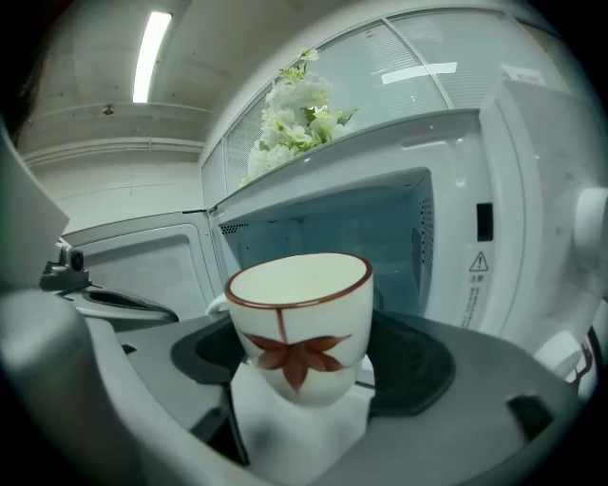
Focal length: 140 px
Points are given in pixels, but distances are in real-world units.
**Question:** Measure the straight-line distance from the spot at (219,240) to the spot at (299,141). A rough figure will do.
**Answer:** roughly 203 millimeters

**Question:** Distance to the spot at (228,267) exceeds distance to the spot at (192,346) by how much? A rough figure will do.
**Answer:** roughly 198 millimeters

**Question:** How far would I have to move to get from the spot at (192,346) to the spot at (282,198) in a straight line? A rough figure will do.
**Answer:** roughly 125 millimeters

**Question:** The spot at (299,141) — depth? A rough figure will do.
**Answer:** roughly 117 millimeters

**Question:** So which is further, the spot at (381,173) or the spot at (219,240)?
**Answer:** the spot at (219,240)

**Question:** What's the camera's distance to the spot at (282,198)? A rough figure will do.
**Answer:** roughly 132 millimeters

